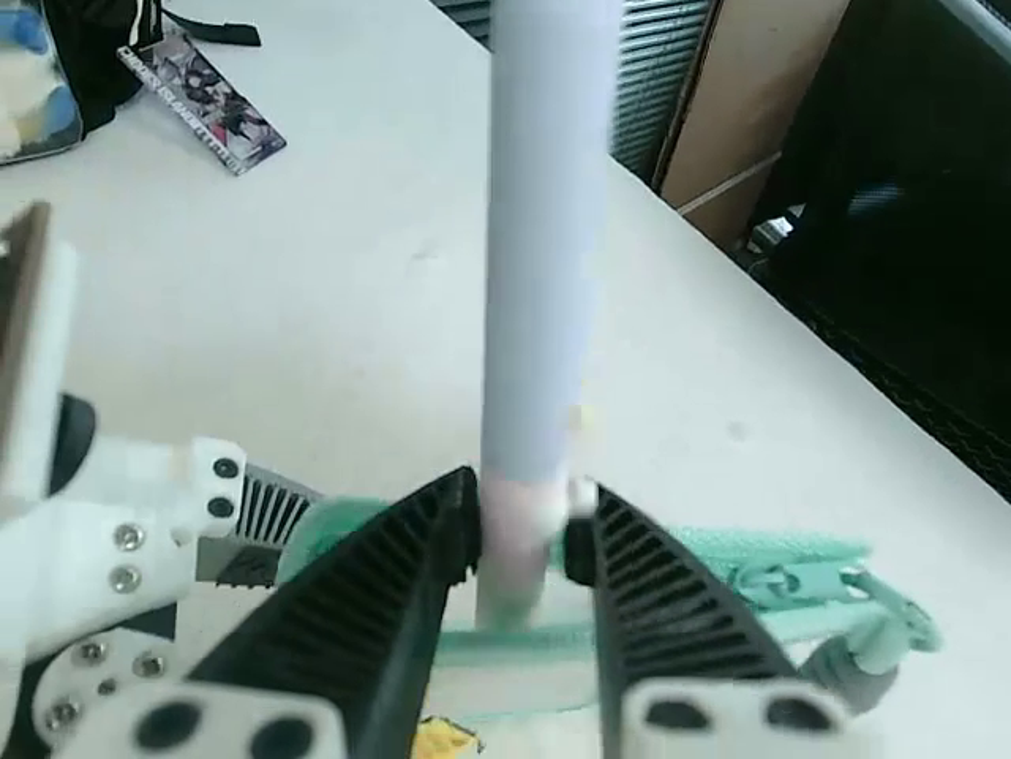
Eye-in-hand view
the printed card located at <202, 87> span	101 mm
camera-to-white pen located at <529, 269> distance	101 mm
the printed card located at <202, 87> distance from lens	491 mm
